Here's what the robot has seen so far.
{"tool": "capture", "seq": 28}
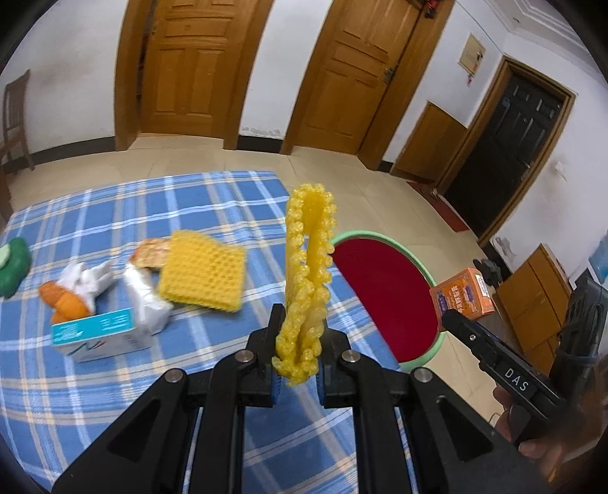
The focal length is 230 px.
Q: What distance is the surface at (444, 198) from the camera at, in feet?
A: 7.8
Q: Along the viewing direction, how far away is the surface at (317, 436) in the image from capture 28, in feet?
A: 0.5
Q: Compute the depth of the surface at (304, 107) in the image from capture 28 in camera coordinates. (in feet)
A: 4.9
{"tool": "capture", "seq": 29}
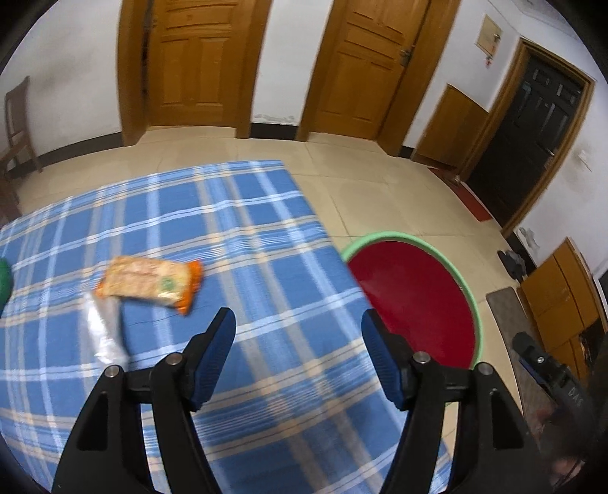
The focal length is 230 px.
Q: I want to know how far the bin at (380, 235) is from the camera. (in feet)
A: 1.0
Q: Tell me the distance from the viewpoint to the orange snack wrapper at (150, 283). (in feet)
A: 0.5
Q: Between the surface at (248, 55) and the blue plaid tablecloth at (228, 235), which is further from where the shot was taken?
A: surface at (248, 55)
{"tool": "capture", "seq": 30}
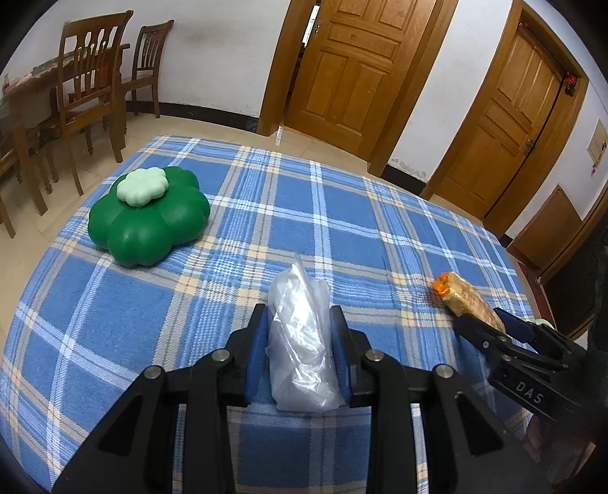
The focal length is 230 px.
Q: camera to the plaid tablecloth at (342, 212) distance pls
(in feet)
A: 0.7
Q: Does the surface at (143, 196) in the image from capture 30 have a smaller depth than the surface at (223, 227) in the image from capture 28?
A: yes
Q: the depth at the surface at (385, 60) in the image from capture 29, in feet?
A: 4.5
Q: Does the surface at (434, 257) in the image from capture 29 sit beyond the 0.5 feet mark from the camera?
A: yes
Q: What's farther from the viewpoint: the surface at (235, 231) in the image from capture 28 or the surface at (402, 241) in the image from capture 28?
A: surface at (402, 241) in the image from capture 28
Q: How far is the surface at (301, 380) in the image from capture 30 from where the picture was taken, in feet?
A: 0.3
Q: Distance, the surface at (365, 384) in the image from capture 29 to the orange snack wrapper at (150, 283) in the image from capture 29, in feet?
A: 0.6
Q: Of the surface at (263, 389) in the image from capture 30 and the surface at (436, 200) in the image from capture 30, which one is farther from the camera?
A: surface at (436, 200) in the image from capture 30
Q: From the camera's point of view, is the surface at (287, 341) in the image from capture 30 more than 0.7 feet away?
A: no
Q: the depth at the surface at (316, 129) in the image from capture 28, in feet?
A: 6.2
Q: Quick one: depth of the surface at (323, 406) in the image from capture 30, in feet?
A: 0.3
